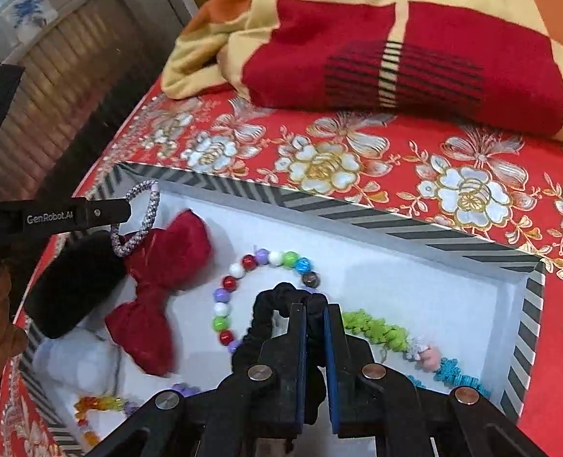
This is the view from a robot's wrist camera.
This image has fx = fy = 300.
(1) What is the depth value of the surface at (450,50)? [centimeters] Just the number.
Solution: 16.5
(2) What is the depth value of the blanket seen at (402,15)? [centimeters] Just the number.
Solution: 19.4
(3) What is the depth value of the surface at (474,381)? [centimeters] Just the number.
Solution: 10.8
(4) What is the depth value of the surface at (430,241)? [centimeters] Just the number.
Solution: 13.8
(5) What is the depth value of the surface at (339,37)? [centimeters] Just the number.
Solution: 21.9
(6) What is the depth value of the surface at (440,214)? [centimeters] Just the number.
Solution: 16.7
